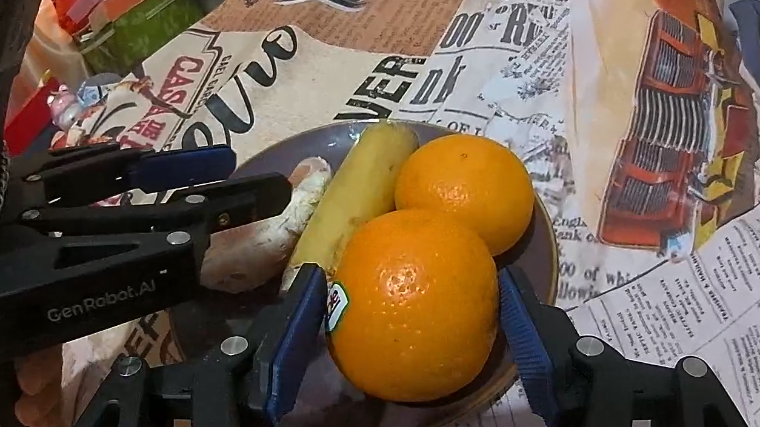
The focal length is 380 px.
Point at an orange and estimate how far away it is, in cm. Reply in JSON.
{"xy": [466, 188], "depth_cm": 15.0}
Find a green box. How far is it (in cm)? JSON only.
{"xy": [136, 30], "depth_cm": 102.4}
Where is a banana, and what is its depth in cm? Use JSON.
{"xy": [360, 182], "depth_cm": 17.7}
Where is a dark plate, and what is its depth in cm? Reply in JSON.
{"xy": [263, 163], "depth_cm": 22.5}
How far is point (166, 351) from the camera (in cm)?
15.8
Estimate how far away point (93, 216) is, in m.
0.083
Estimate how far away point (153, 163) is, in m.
0.141
